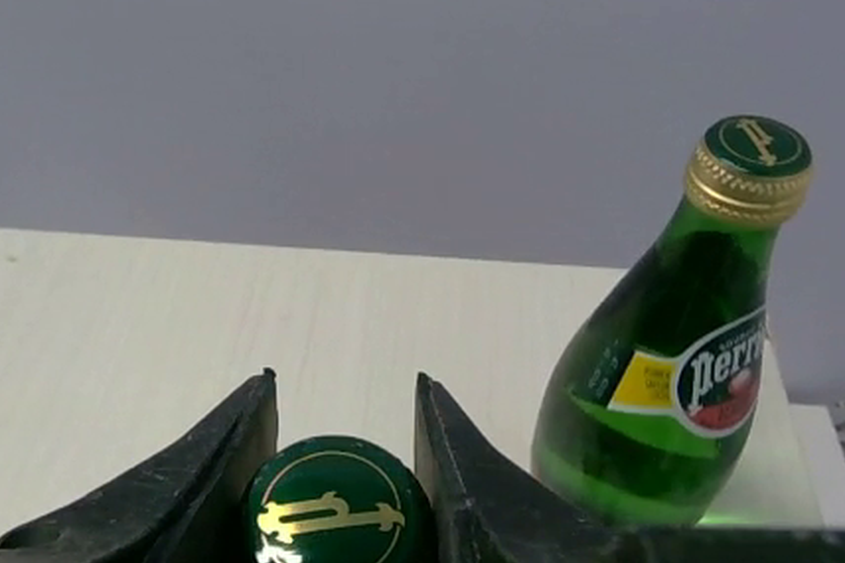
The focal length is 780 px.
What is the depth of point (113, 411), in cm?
36.3
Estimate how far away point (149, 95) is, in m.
0.58
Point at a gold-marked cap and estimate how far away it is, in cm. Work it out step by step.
Location: (747, 174)
Opposite edges: (695, 152), (806, 189)
Apparent size = sqrt((806 - 695)^2 + (189 - 152)^2) = 117 px
True size: about 2.7 cm
Distance from the camera = focal length * true size / apparent size = 780 * 2.7 / 117 = 18.0 cm
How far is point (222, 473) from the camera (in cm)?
9.8
